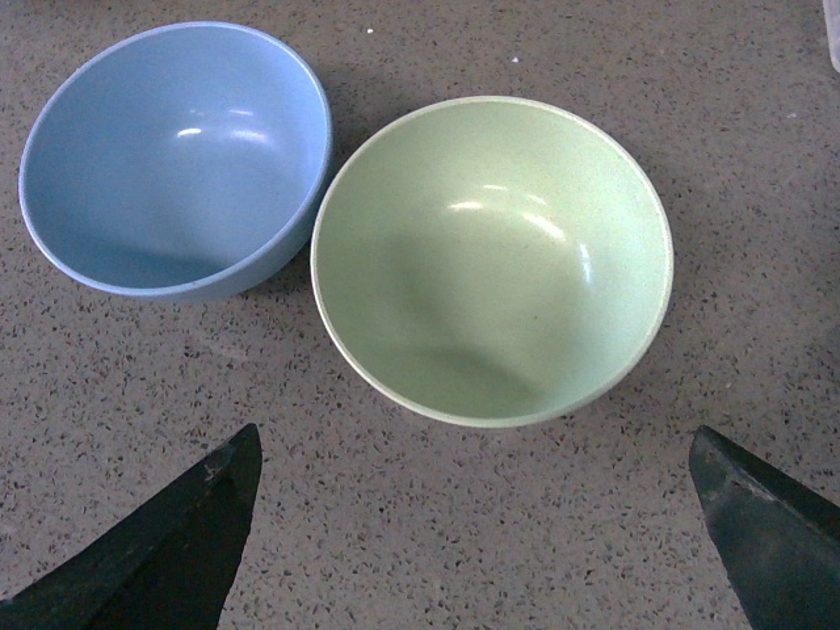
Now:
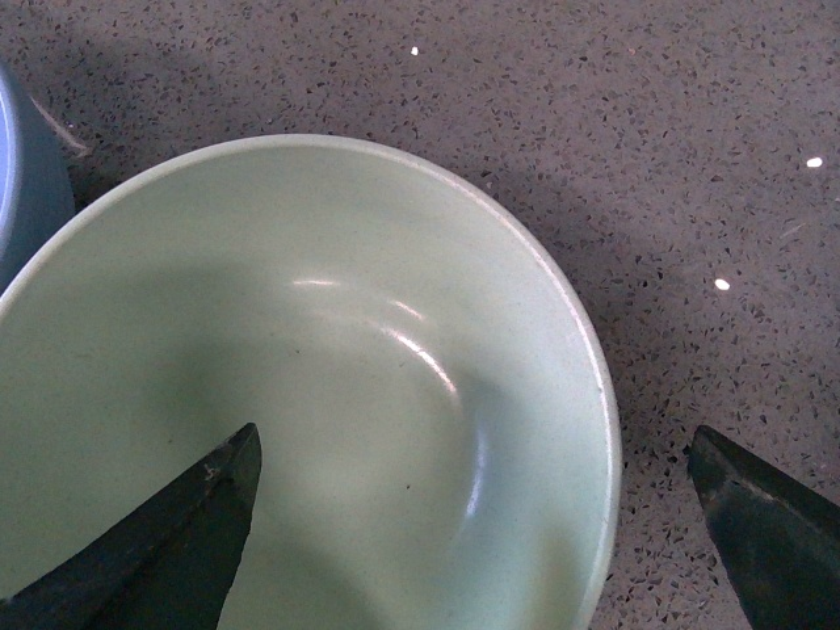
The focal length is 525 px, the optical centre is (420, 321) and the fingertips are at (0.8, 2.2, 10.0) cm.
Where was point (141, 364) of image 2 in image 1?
[377, 241]
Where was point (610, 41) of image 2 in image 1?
[647, 46]
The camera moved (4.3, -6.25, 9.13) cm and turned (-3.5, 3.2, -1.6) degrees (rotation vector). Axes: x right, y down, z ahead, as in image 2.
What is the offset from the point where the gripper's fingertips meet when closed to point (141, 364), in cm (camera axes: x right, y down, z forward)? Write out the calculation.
Same point in image 1: (377, 241)
Lens distortion: small
With the camera's turn undone = (377, 241) rotated by (3.5, -3.2, 1.6) degrees = (349, 206)
Parallax in x = 349 − 141 = 208 px
Pixels from centre = 349 − 420 = -71 px
Depth = (focal length × move right − pixels from centre × move ahead) / parallax = (525 × 4.3 − (-71) × 9.13) / 208 = (2257.5 − (-648.23)) / 208 = 2905.73 / 208 = 14.0 cm
Right of the camera = (x − centre x) × depth / focal length = (141 − 420) × 14.0 / 525 = -7.4 cm
Down from the camera = (y − centre y) × depth / focal length = (364 − 321) × 14.0 / 525 = 1.1 cm
Offset = (right, down, depth) − fingertips = (-7.4, 1.1, 14.0) − (0.8, 2.2, 10.0) = (-8.2, -1.1, 4.0) cm
Between the fingers? no
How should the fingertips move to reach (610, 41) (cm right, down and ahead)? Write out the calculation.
Same point in image 1: (647, 46)
Lens distortion: small, but the point shifts too little to triangulate reliably
Depth by eye ≈ 19.0 cm
Right of the camera ≈ 7.0 cm
Down from the camera ≈ -10.3 cm
Offset = (right, down, depth) − fingertips = (7.0, -10.3, 19.0) − (0.8, 2.2, 10.0) = (6.2, -12.5, 9.0) cm
Between the fingers? no
